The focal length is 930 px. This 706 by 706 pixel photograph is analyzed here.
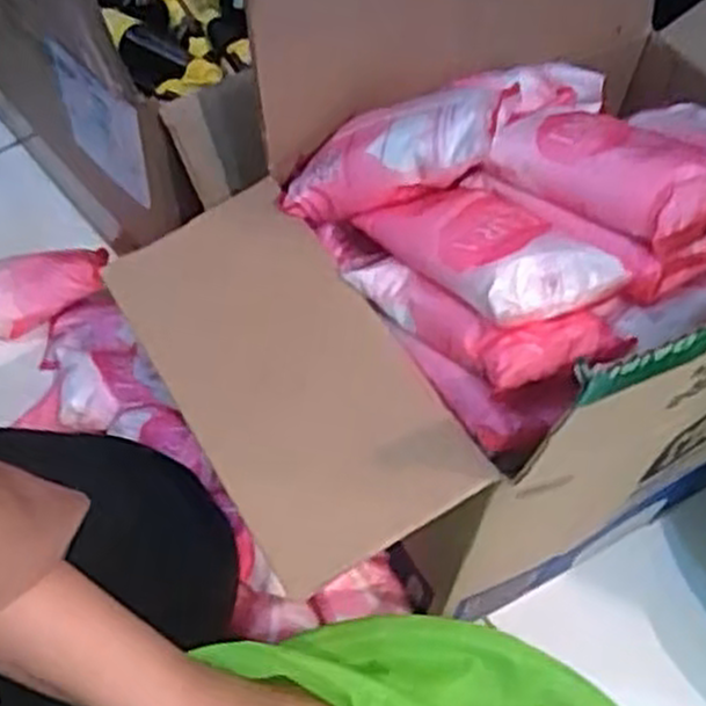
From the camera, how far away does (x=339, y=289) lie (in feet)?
1.659

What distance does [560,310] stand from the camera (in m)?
0.452

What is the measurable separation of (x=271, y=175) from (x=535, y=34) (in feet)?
0.766

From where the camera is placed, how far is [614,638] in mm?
662

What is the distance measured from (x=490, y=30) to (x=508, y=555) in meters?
0.355

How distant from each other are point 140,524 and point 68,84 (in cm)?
32.6

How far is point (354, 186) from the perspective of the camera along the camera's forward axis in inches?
20.05

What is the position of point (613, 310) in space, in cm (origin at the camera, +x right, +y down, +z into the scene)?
(13.1, -2.2, 47.7)

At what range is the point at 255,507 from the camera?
444mm

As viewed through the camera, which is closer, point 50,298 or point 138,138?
point 138,138

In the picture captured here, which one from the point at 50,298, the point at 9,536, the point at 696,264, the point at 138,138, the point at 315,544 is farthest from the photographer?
the point at 50,298

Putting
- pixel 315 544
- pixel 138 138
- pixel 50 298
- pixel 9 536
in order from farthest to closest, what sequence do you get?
pixel 50 298 > pixel 138 138 > pixel 315 544 > pixel 9 536

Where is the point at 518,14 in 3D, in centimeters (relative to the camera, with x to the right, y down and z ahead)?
(11.2, -23.0, 63.8)

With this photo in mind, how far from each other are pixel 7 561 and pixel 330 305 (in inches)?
8.51

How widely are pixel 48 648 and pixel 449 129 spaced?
31.2cm

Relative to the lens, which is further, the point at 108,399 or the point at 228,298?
the point at 108,399

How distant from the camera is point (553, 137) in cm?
49.0

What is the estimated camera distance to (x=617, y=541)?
698mm

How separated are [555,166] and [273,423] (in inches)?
7.72

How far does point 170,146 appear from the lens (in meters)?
0.636

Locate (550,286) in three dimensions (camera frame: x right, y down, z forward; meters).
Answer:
(0.094, -0.031, 0.449)

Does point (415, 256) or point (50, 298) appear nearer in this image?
point (415, 256)

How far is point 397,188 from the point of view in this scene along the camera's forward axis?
1.653 ft
